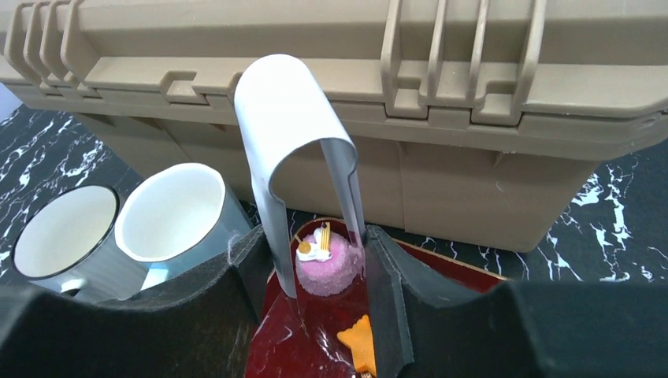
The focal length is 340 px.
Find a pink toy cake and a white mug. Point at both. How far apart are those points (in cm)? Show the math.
Pink toy cake: at (325, 275), depth ≈ 27.8 cm
White mug: at (182, 222), depth ≈ 23.9 cm
Difference across the image ≈ 11.0 cm
Depth difference = 27.8 - 23.9 = 3.9 cm
Total distance = √(difference across the image² + depth difference²) = √(11.0² + 3.9²) = 11.7 cm
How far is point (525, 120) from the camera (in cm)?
14.4
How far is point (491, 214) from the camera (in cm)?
24.4
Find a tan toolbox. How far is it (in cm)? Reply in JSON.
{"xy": [492, 94], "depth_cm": 14.9}
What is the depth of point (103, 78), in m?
0.215
